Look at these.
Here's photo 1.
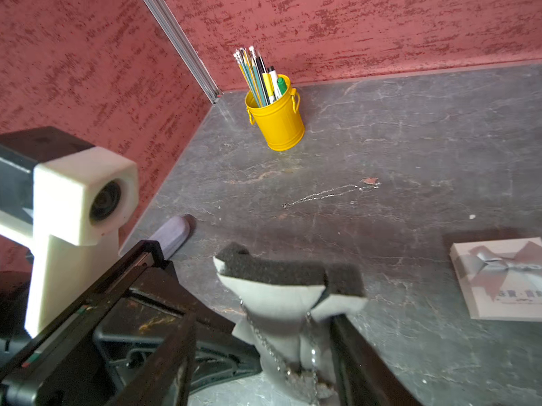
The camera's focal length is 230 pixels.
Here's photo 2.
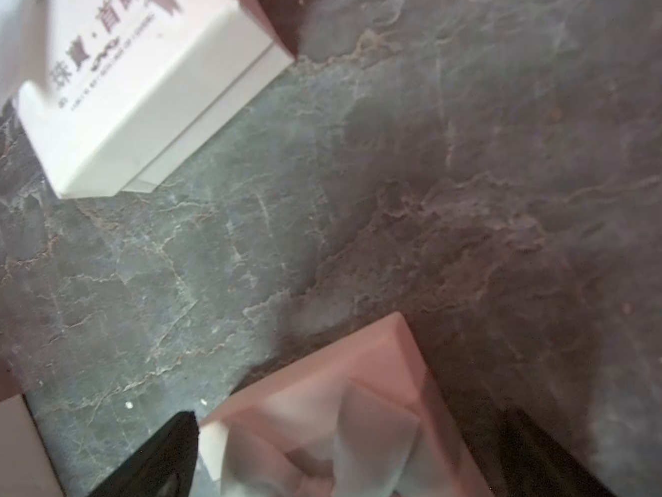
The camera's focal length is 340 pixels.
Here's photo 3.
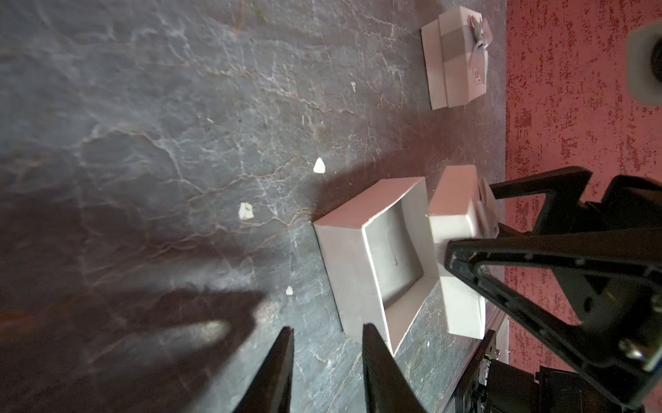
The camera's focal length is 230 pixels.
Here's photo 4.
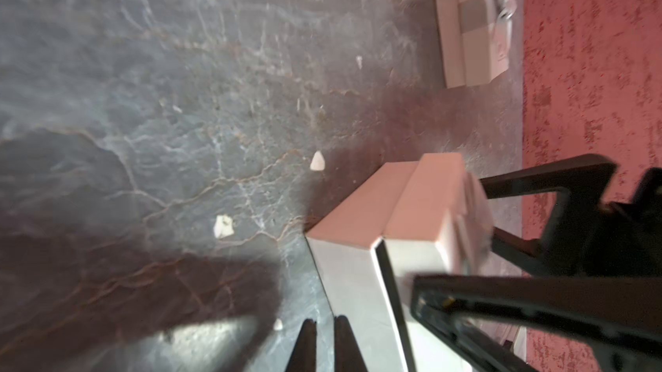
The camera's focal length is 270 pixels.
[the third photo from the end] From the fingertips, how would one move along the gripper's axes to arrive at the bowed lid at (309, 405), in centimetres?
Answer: 0.9 centimeters left, 1.0 centimeters up, 0.1 centimeters forward.
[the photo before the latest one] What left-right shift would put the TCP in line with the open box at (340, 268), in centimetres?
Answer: 0.6 centimeters right.
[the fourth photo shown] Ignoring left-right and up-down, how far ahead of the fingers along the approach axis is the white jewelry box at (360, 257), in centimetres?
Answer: 1.0 centimeters.
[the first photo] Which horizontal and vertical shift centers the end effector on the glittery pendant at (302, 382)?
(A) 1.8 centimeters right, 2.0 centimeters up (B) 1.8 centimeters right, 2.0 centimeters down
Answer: B
